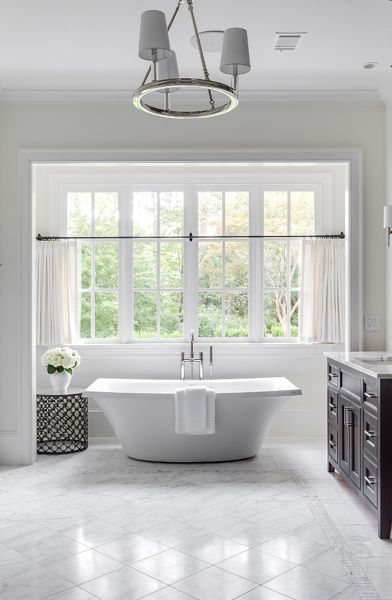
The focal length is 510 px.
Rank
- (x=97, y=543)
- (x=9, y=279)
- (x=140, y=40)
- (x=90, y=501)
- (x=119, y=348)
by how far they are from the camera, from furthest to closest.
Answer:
(x=119, y=348) → (x=9, y=279) → (x=90, y=501) → (x=97, y=543) → (x=140, y=40)

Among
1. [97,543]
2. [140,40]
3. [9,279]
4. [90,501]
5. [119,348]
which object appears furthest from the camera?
[119,348]

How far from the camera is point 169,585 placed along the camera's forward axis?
2.29 metres

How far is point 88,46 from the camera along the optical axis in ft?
10.8

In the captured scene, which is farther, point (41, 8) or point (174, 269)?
point (174, 269)

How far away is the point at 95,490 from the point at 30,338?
52.4 inches

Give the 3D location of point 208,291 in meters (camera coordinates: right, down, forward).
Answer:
(0.13, -0.08, 5.17)

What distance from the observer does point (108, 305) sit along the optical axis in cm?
518

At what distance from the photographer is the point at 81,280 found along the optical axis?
520 cm

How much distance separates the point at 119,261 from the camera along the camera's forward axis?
5145 mm

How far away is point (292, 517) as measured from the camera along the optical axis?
10.0ft

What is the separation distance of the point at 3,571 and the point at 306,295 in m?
3.50

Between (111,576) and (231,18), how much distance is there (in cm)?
304

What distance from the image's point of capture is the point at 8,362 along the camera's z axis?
409 centimetres

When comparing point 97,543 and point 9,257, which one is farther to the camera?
point 9,257

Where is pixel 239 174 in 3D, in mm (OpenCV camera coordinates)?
(430, -1249, 5105)

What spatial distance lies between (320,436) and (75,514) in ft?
8.69

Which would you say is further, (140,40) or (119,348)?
(119,348)

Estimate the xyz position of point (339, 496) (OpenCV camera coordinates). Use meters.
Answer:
(0.94, 1.29, 3.36)

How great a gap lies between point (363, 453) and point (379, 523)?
1.23 ft

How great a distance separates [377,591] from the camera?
7.33 ft

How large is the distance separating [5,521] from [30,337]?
1490 millimetres

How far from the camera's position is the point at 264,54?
340 centimetres
